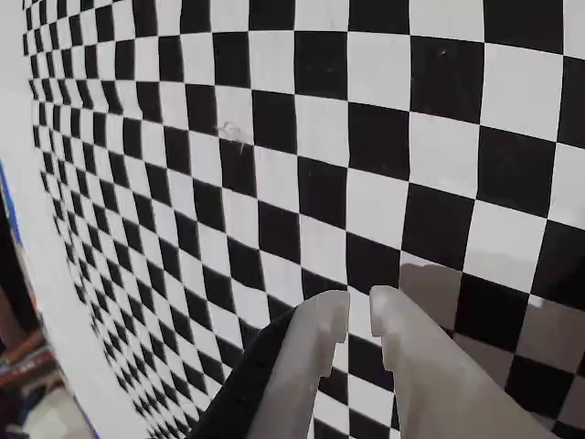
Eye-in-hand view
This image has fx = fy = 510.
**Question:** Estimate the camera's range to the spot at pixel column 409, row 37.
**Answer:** That's 11.9 centimeters.

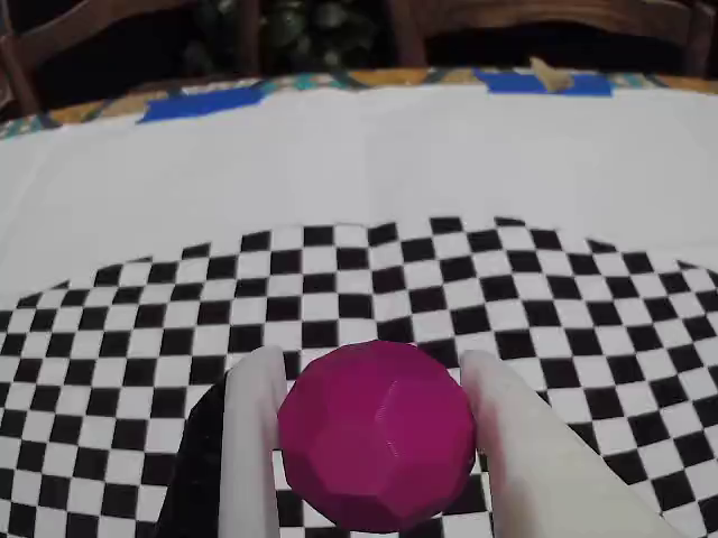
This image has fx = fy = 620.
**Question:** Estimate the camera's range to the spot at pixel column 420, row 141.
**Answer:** That's 46.5 centimeters.

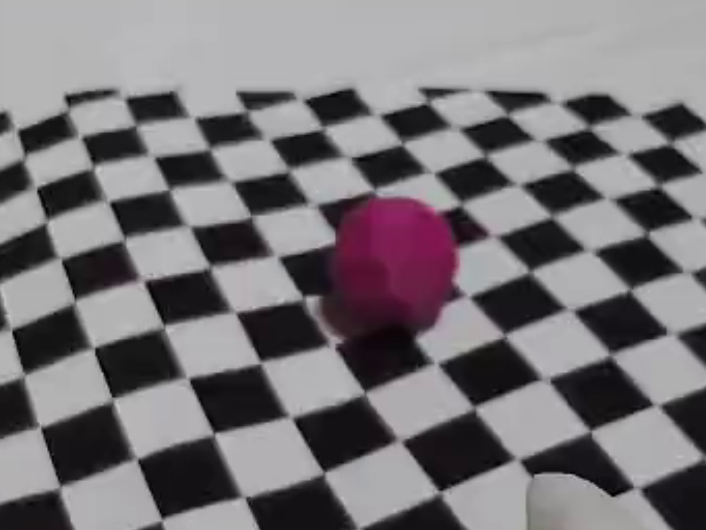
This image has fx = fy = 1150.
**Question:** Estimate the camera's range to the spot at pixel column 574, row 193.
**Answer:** That's 34.6 centimeters.

